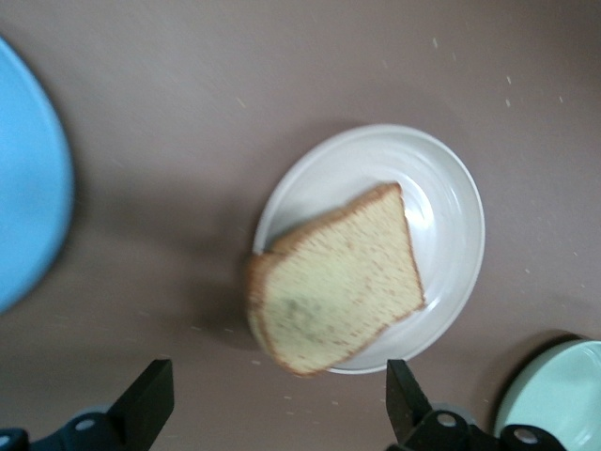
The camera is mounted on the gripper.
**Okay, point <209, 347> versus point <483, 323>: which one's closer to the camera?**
Point <209, 347> is nearer the lens.

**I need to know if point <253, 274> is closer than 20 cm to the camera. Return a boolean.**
False

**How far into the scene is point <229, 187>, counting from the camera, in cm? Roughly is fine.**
Maybe 26 cm.

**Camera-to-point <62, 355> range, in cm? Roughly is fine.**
I'd estimate 25 cm.

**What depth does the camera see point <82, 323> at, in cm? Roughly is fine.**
The depth is 25 cm.

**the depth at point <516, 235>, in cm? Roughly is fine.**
36 cm from the camera.

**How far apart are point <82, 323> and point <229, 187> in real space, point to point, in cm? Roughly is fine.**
Estimated: 14 cm.

